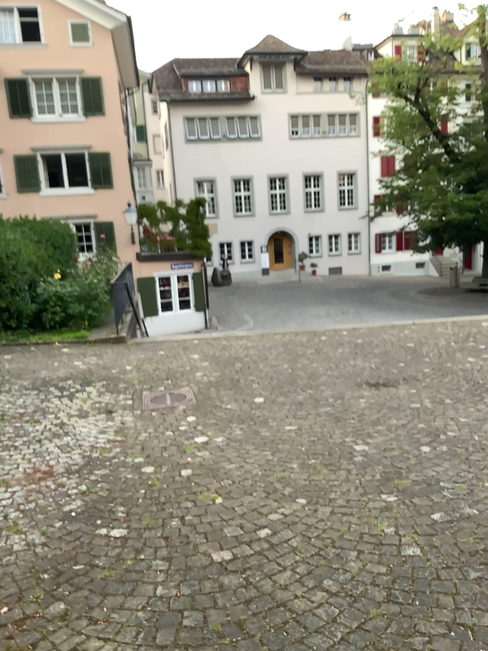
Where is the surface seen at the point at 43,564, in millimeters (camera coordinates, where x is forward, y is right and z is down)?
(2828, -1045, 1248)

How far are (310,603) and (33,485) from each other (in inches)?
89.2

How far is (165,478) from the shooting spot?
3.90m

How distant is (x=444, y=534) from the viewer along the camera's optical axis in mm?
2900

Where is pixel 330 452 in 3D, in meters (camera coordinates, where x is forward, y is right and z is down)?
(4.18, 0.65, 0.99)

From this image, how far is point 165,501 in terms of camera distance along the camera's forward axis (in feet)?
11.5

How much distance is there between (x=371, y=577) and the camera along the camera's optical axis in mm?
2564

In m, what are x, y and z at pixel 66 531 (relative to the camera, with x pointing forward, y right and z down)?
(3.16, -1.04, 1.20)

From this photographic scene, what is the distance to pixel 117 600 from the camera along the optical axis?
8.23ft

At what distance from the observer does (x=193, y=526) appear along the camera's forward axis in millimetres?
3158

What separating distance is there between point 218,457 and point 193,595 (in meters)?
1.72

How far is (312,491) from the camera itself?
11.6 ft

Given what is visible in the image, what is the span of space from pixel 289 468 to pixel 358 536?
3.42 ft

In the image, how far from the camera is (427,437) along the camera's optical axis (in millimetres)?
4348

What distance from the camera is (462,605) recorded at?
2.32 metres
